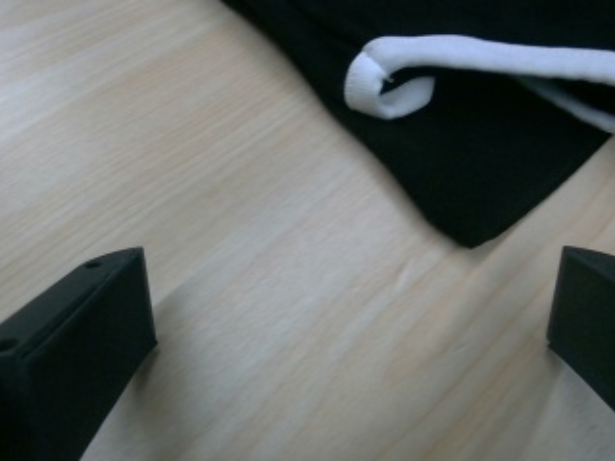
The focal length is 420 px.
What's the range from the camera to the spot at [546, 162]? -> The z-distance from the camera to the spot at [546, 162] is 0.116 m.
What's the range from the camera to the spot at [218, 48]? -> The z-distance from the camera to the spot at [218, 48] is 0.149 m.
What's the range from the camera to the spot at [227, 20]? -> The z-distance from the camera to the spot at [227, 20] is 0.157 m.
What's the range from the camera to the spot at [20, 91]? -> The z-distance from the camera to the spot at [20, 91] is 0.138 m.
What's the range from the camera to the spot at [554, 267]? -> The z-distance from the camera to the spot at [554, 267] is 0.111 m.
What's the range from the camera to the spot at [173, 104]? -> The z-distance from the camera to the spot at [173, 104] is 0.136 m.
